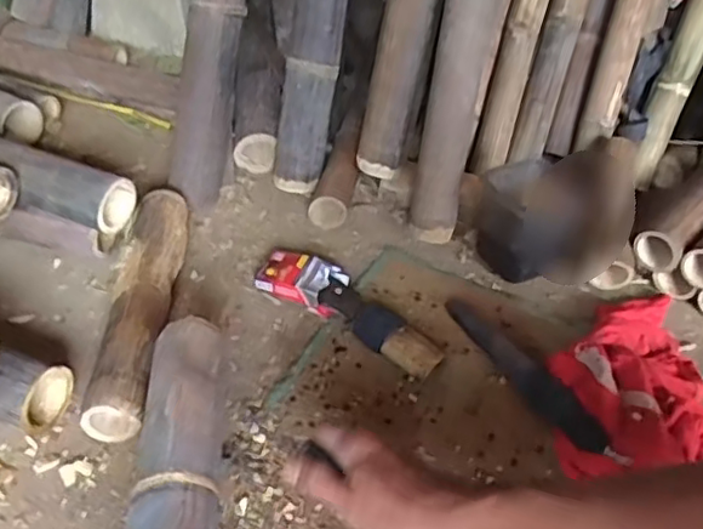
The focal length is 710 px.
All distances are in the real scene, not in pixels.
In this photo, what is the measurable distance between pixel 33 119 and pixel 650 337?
0.90 m

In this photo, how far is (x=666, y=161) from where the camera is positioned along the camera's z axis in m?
1.12

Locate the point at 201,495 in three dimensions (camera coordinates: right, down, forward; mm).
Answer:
(-113, 174, 535)

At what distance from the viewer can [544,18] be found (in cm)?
103.5

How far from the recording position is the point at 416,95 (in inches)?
38.01

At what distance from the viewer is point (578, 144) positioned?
1.11 metres

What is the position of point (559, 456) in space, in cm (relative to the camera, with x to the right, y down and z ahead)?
(20.7, 19.2, 71.1)

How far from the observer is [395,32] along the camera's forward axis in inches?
35.33

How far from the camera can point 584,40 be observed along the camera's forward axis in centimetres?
106.0

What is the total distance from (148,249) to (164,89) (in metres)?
0.42

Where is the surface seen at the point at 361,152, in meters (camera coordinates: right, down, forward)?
(0.014, -0.155, 0.986)

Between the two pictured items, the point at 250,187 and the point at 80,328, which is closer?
the point at 80,328

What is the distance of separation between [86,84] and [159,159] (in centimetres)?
23.6

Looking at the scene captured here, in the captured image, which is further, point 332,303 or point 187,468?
point 332,303

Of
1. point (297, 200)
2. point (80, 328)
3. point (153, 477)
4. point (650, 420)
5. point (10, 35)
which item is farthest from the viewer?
point (10, 35)

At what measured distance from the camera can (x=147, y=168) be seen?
105.7cm

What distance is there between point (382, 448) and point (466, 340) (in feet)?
1.04

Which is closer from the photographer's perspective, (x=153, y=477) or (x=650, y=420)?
(x=153, y=477)

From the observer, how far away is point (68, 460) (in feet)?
2.23

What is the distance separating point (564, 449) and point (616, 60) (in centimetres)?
63.6

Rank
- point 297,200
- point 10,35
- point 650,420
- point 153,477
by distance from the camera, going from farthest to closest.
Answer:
point 10,35 > point 297,200 > point 650,420 > point 153,477

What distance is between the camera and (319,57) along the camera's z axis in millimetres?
960

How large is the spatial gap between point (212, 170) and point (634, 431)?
60.0cm
